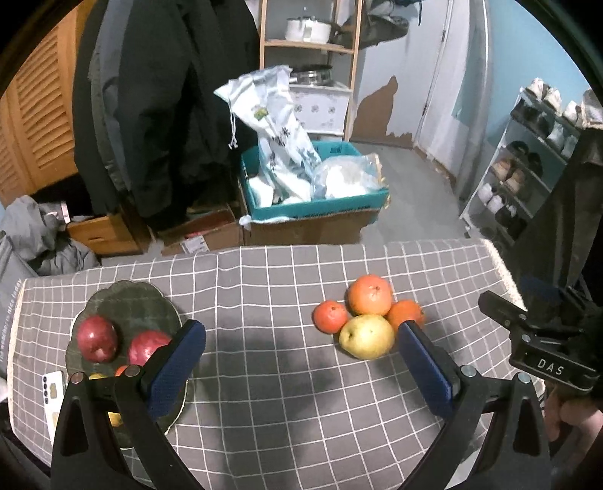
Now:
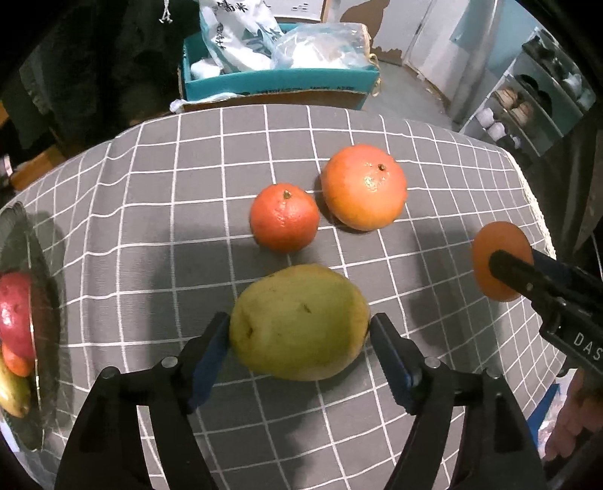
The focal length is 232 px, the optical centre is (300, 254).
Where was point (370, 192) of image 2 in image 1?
[372, 301]
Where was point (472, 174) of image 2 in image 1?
[449, 271]
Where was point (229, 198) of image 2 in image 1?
[301, 305]
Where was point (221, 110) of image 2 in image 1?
[291, 249]
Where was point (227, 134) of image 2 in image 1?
[296, 265]
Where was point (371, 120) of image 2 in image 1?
[378, 250]
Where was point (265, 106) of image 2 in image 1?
[316, 247]
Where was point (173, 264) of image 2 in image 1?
[274, 338]
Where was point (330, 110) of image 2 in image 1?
[353, 247]
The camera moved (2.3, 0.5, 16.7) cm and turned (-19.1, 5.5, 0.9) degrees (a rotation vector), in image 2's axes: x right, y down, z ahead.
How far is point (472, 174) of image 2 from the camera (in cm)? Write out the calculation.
Same point in image 1: (449, 271)
Lens distortion: too large to triangulate
Estimated depth ≈ 23.5 cm
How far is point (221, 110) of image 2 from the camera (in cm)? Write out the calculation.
Same point in image 1: (291, 249)
Lens distortion: too large to triangulate
Estimated depth ≈ 17.5 cm
